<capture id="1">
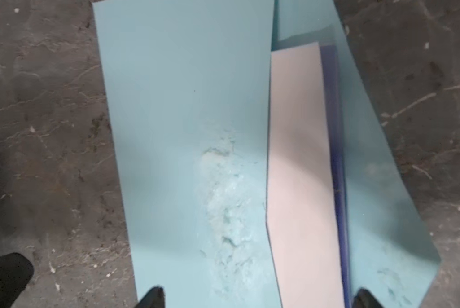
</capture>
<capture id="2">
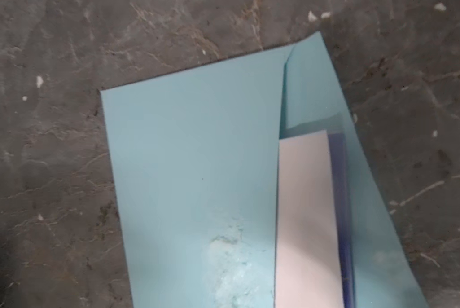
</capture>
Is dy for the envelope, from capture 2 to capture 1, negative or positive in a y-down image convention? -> Negative
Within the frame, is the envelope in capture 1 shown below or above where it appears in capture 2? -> Above
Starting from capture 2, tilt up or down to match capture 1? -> Down
